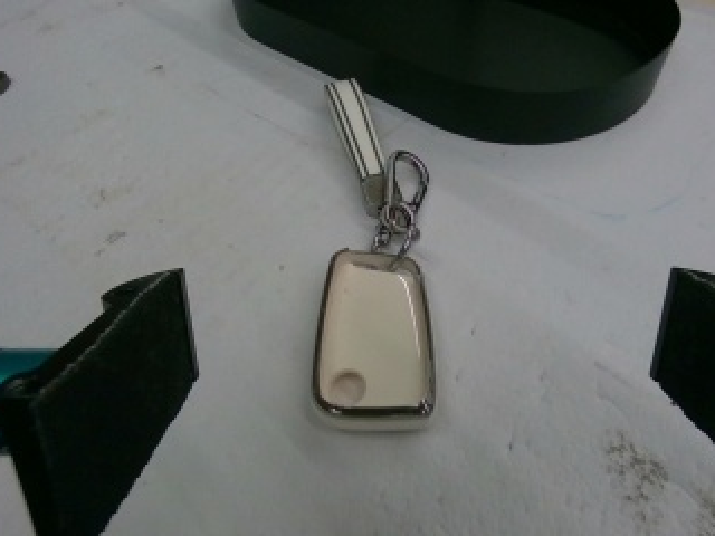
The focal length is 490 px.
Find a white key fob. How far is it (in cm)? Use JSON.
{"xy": [372, 374], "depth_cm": 16.1}
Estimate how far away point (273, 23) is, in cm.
29.4
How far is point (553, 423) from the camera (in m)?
0.155
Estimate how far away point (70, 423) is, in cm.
5.9
